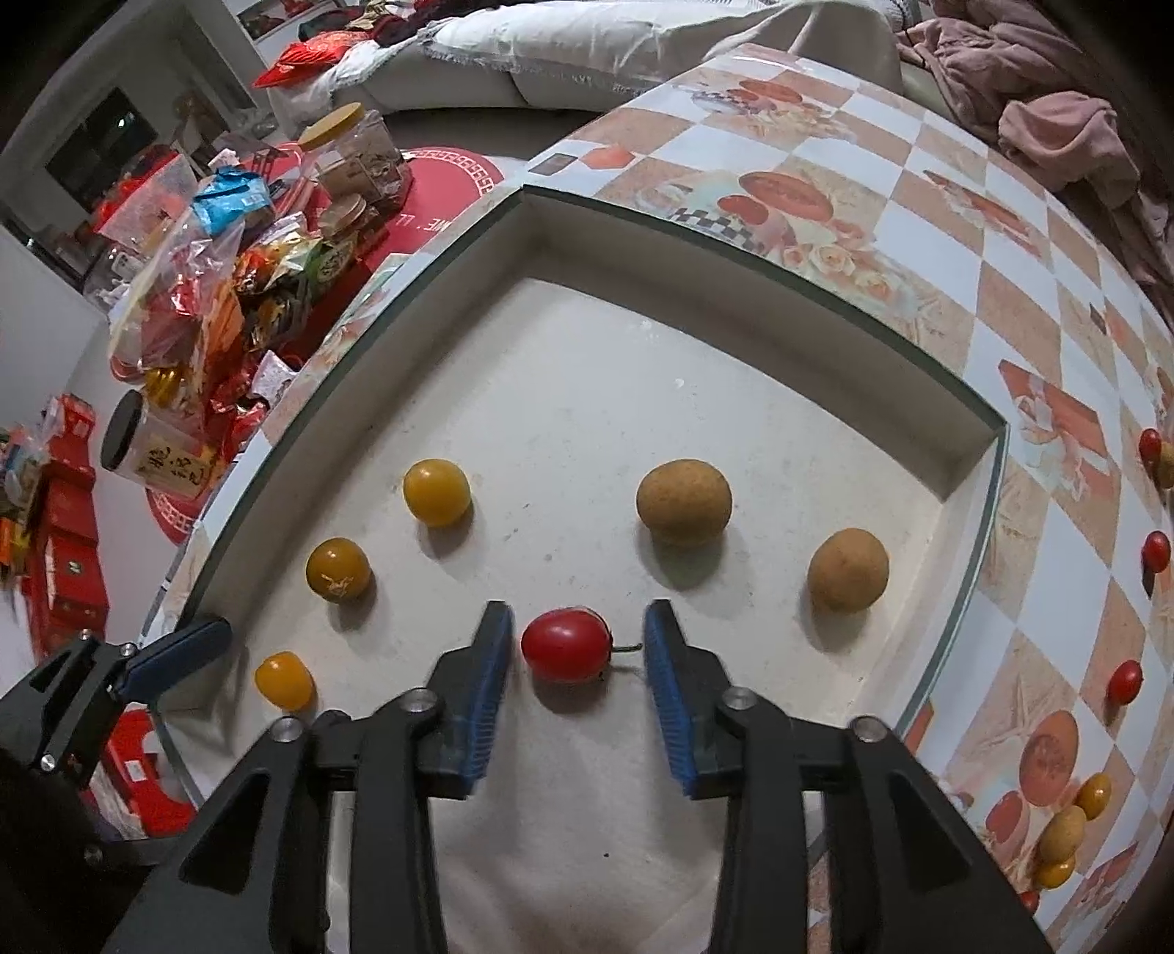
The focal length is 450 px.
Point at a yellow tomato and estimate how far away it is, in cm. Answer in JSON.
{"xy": [438, 498], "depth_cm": 13.5}
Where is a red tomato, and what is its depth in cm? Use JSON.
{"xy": [564, 643], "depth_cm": 10.9}
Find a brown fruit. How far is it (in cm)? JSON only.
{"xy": [850, 564], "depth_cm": 10.5}
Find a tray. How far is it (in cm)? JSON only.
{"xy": [577, 346], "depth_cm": 16.4}
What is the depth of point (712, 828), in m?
0.11
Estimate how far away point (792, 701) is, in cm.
11.5
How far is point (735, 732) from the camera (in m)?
0.07
